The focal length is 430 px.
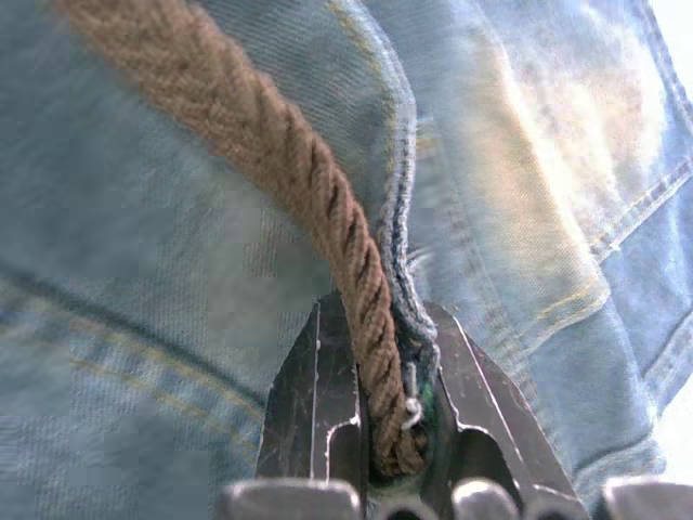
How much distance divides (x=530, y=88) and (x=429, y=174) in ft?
0.223

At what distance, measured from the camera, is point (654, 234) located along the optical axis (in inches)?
7.42

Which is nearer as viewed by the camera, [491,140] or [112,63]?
[112,63]

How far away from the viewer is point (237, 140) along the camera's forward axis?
0.269 feet

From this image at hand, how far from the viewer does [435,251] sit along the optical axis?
123 mm

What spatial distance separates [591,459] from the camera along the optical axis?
139 mm

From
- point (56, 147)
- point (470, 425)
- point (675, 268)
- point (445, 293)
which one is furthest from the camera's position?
point (675, 268)

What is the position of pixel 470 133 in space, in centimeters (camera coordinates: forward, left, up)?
(13.8, -4.0, 4.0)

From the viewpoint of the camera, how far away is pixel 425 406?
0.067m

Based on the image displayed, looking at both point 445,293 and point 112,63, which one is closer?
point 112,63

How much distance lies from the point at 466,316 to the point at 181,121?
8.7 cm

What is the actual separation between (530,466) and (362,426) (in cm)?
2.3

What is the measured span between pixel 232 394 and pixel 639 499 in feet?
0.250

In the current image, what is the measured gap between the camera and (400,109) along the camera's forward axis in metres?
0.090

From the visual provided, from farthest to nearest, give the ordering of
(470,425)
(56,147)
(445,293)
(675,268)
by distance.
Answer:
(675,268)
(445,293)
(56,147)
(470,425)

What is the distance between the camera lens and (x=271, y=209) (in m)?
0.091

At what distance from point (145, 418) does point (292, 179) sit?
58 millimetres

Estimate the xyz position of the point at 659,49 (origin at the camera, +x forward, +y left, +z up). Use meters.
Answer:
(0.212, -0.157, 0.105)

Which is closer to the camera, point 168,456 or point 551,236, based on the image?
point 168,456

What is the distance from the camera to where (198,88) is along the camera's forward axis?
0.078 metres

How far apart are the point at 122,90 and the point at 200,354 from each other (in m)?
0.056

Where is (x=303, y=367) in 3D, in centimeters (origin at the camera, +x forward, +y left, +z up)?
(6.6, 0.7, -1.7)

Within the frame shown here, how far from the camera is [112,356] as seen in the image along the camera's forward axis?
8.6 cm
